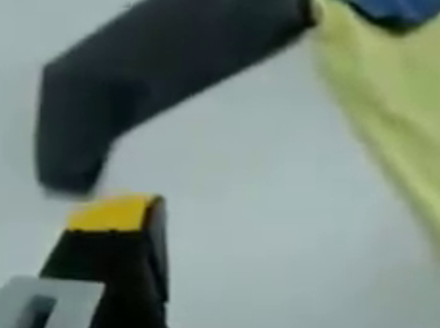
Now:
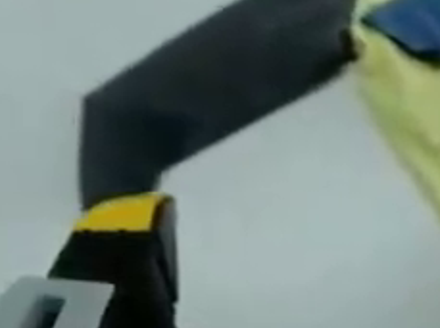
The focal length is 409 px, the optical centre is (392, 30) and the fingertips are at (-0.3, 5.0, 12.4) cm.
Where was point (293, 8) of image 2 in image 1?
out of view
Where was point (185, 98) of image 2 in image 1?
[142, 66]
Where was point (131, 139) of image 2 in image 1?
[86, 107]
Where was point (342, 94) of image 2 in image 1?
[299, 60]
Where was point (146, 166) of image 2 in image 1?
[99, 134]
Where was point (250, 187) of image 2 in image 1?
[202, 154]
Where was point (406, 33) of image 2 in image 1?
[366, 0]
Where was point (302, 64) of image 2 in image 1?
[261, 32]
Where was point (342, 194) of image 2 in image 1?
[295, 162]
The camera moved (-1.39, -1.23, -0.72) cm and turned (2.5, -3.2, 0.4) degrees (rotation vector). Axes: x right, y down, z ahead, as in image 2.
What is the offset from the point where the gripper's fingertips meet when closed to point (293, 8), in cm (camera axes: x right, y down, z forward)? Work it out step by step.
Match in image 1: out of view, so can't triangulate
Depth by eye ≈ 36.0 cm
Right of the camera ≈ -8.9 cm
Down from the camera ≈ -1.9 cm
From the fingertips = (right, down, depth) - fingertips = (-8.9, -1.9, 36.0) - (-0.3, 5.0, 12.4) = (-8.6, -6.9, 23.6) cm
Is that point where the fingertips would close? no
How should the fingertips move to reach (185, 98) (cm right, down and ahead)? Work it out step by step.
Match in image 1: (142, 66)
Lens distortion: too large to triangulate
Depth by eye ≈ 27.1 cm
Right of the camera ≈ -15.3 cm
Down from the camera ≈ 5.1 cm
From the fingertips = (right, down, depth) - fingertips = (-15.3, 5.1, 27.1) - (-0.3, 5.0, 12.4) = (-15.0, 0.1, 14.7) cm
Is that point where the fingertips would close? no
